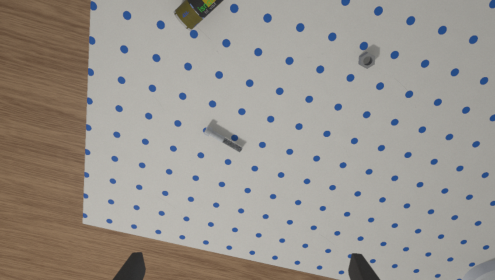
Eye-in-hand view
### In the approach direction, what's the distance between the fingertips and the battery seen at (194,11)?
241 mm.

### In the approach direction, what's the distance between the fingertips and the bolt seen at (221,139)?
252 mm.

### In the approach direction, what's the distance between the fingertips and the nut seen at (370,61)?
255 mm.

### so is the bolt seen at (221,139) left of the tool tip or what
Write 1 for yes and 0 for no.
1

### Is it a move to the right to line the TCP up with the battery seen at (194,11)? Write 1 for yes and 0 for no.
0

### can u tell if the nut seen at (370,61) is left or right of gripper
Right, as far as I can tell.

